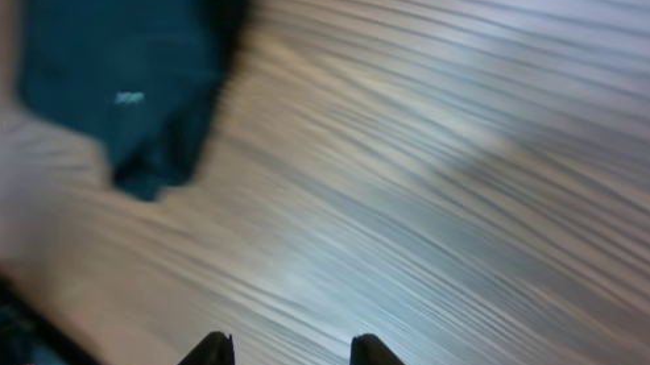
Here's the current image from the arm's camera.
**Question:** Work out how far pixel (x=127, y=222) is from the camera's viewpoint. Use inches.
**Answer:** 14.0 inches.

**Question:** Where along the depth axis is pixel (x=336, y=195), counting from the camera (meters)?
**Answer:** 0.274 meters.

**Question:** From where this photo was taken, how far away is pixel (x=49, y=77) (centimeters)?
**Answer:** 30.4 centimeters.

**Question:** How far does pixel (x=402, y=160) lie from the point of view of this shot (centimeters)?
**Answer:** 25.3 centimeters.

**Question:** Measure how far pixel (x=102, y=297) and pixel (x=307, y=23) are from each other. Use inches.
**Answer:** 12.6 inches.

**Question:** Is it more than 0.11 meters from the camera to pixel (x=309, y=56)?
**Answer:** Yes.

